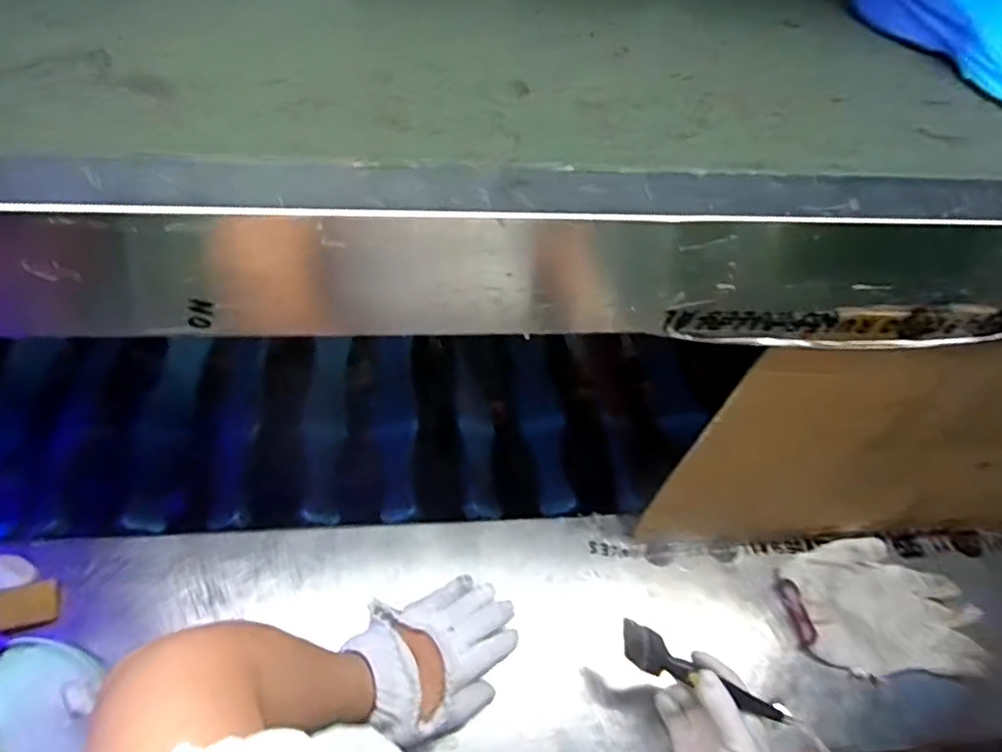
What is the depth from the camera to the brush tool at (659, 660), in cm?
48.8
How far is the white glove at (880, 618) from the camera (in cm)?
58.7
